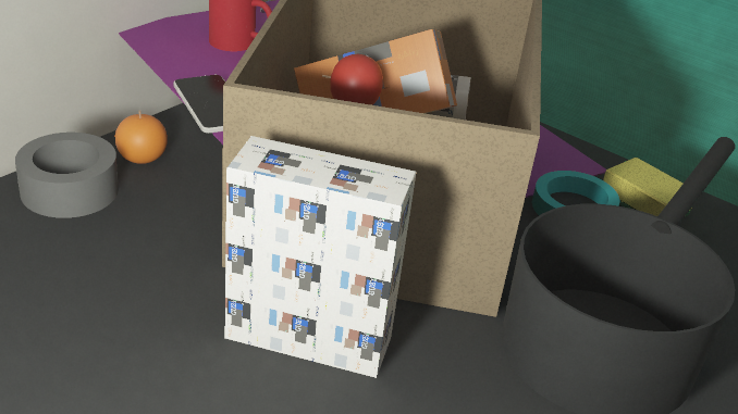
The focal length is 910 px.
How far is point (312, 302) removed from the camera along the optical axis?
84.7cm

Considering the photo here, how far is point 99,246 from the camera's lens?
1004 mm

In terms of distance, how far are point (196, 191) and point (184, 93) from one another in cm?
23.6

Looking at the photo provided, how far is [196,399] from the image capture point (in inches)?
32.74

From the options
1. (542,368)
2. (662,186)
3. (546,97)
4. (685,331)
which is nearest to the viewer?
(685,331)

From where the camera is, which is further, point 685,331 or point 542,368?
point 542,368

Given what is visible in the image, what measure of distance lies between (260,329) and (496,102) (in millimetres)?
543

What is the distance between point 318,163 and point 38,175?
39.1 cm

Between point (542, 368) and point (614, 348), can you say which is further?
point (542, 368)

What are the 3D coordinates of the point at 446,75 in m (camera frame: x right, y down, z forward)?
(0.089, -0.151, 1.056)

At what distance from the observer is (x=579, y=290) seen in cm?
101.8

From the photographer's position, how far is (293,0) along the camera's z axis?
1.096m

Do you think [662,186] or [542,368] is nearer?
[542,368]

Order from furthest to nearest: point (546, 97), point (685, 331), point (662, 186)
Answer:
point (546, 97), point (662, 186), point (685, 331)

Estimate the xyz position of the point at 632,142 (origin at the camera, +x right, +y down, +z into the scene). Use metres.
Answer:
(0.455, -0.110, 1.602)

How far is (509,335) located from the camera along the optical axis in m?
0.910

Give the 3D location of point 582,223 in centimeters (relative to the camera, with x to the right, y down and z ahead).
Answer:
(22.4, 1.7, 96.9)

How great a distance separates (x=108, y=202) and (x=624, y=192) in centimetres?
63.7

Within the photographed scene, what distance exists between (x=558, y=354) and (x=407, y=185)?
0.708 ft

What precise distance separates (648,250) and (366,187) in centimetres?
35.4

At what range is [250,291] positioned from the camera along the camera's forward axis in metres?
0.860

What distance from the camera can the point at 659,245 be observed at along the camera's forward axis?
961mm

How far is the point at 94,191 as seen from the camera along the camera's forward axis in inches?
40.95
